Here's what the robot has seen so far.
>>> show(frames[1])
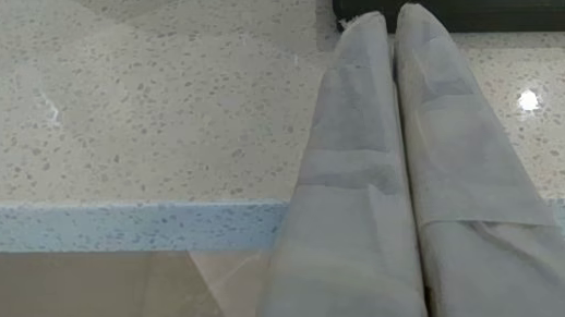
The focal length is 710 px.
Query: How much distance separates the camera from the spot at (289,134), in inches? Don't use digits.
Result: fourteen inches
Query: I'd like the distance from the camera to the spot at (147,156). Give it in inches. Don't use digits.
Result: fourteen inches
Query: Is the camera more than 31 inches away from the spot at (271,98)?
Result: no
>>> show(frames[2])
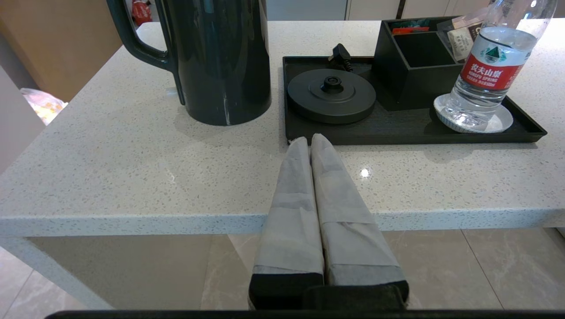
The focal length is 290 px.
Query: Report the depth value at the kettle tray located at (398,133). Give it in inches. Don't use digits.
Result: seventeen inches
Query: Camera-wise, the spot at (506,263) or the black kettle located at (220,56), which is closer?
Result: the black kettle located at (220,56)
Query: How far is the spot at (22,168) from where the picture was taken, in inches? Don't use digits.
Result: fifteen inches
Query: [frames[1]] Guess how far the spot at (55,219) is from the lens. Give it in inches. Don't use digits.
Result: thirteen inches
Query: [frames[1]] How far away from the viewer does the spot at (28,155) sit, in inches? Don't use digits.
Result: fourteen inches
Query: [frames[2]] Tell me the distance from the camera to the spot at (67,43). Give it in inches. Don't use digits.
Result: eighty-two inches
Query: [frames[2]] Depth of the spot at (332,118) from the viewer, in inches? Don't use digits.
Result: seventeen inches
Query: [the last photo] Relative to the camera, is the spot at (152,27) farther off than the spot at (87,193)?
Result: yes
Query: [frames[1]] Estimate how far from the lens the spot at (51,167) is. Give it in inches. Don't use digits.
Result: fourteen inches
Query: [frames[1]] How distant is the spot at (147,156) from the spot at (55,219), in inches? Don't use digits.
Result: two inches
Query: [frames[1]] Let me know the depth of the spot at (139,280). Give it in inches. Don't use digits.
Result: forty-nine inches
